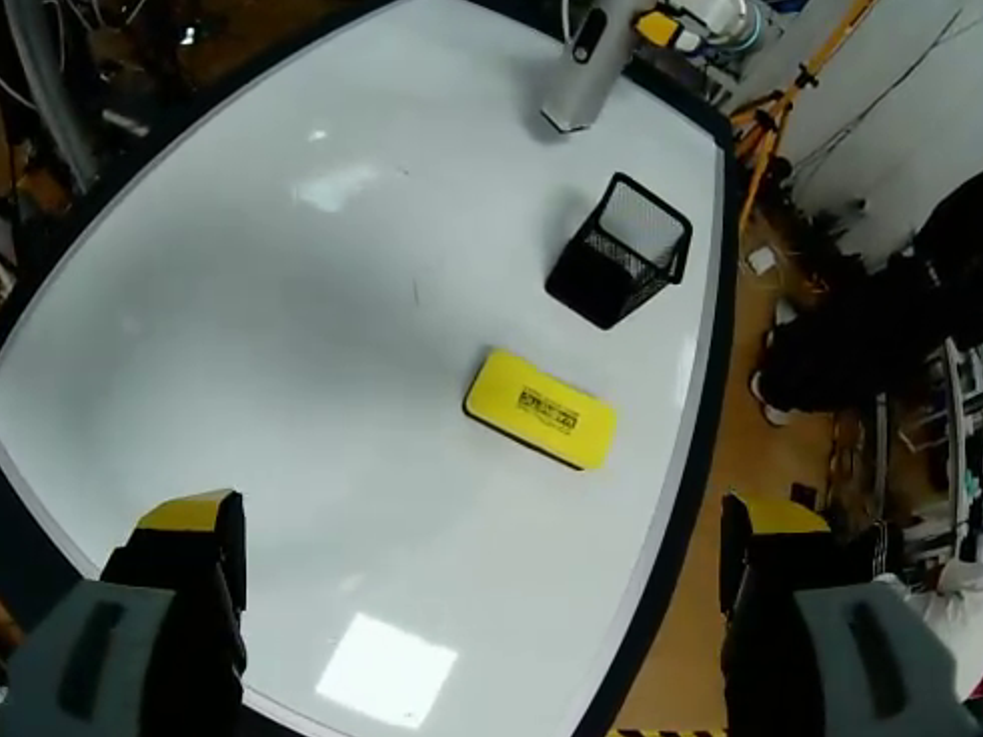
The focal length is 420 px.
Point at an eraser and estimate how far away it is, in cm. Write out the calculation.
Position in the image: (543, 407)
Edge pixels: (525, 446), (560, 380)
Span in pixels = √((560 − 525)² + (446 − 380)²) = 75 px
True span ≈ 5.4 cm
Depth = focal length × true span / span in pixels = 420 × 5.4 / 75 = 30.2 cm
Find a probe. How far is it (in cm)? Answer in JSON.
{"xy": [583, 69], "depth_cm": 32.2}
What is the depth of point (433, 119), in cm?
42.2
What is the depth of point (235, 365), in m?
0.267
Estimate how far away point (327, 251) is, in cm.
32.4
